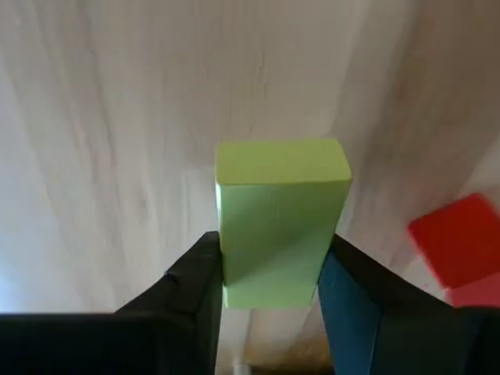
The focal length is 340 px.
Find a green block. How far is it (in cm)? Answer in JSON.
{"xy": [281, 177], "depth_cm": 7.2}
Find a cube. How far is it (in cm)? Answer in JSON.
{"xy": [480, 259], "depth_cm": 10.6}
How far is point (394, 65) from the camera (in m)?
0.081
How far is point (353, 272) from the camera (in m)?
0.076
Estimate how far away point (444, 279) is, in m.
0.108
